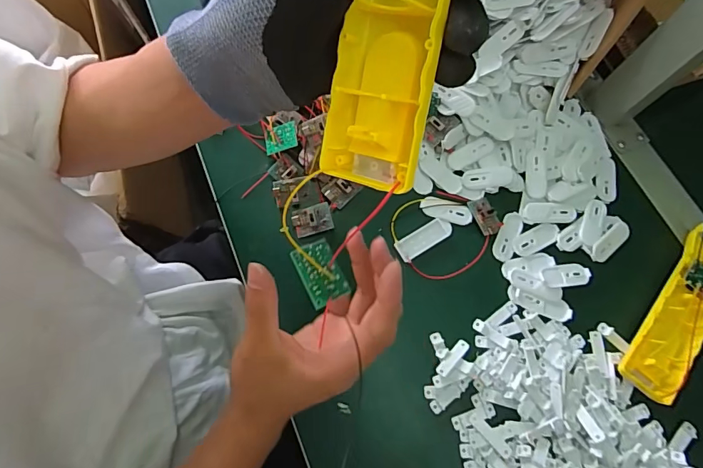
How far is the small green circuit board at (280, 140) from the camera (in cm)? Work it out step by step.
Edge pixels: (294, 121), (267, 154)
Physical size ≈ 4.3 cm
Apparent size = √((294 − 267)² + (154 − 121)²) = 43 px
Focal length ≈ 440 px
Distance from the camera = focal length × physical size ÷ apparent size = 440 × 4.3 ÷ 43 = 44.0 cm
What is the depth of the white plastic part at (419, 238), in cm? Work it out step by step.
Edge pixels: (399, 255), (450, 224)
Physical size ≈ 5.7 cm
Apparent size = √((450 − 399)² + (255 − 224)²) = 60 px
Distance from the camera = focal length × physical size ÷ apparent size = 440 × 5.7 ÷ 60 = 41.8 cm
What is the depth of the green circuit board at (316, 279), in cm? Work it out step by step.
Edge pixels: (292, 249), (321, 310)
Physical size ≈ 3.9 cm
Apparent size = √((321 − 292)² + (310 − 249)²) = 68 px
Distance from the camera = focal length × physical size ÷ apparent size = 440 × 3.9 ÷ 68 = 25.2 cm
